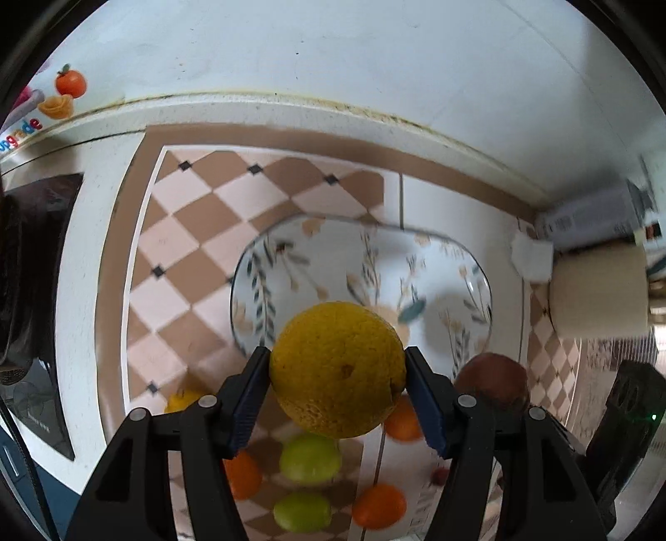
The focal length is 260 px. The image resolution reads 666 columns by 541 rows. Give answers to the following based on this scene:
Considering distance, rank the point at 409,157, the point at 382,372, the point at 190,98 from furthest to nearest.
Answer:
the point at 409,157 → the point at 190,98 → the point at 382,372

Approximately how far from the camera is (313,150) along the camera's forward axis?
26.3 cm

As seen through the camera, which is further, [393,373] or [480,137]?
[480,137]

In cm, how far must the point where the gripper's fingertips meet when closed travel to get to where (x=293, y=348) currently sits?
4.4

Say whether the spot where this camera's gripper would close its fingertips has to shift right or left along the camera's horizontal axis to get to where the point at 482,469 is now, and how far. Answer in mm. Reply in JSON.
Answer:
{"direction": "right", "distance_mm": 36}

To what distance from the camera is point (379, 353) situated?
0.091m

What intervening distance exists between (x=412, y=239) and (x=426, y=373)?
0.187 metres

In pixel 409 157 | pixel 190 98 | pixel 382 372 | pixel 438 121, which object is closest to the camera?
pixel 382 372

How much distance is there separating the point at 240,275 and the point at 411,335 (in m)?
0.178

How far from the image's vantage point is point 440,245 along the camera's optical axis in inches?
10.25

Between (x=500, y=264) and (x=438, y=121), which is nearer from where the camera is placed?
(x=438, y=121)

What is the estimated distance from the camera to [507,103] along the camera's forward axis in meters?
0.176

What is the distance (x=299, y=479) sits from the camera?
176 mm

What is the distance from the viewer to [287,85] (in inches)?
7.98

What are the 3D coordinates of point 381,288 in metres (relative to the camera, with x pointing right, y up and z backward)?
(0.046, -0.006, -0.253)

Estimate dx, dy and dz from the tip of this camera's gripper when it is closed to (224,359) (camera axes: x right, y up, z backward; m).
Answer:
(-0.104, -0.036, -0.084)

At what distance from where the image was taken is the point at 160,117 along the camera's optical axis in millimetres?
202

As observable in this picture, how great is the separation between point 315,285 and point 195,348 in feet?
0.431

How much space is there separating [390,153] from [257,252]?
0.678ft

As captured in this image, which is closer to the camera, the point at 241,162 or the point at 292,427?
the point at 292,427

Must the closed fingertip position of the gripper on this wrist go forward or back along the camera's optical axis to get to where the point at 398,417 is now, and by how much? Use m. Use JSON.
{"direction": "forward", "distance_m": 0.079}

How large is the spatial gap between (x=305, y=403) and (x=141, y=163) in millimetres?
310

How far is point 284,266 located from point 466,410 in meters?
0.193

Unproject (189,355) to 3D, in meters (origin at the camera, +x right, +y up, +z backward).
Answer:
(-0.138, -0.069, -0.206)

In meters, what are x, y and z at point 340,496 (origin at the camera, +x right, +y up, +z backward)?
(0.005, -0.247, -0.219)

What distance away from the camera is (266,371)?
10.0cm

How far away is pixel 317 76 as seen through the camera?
191 millimetres
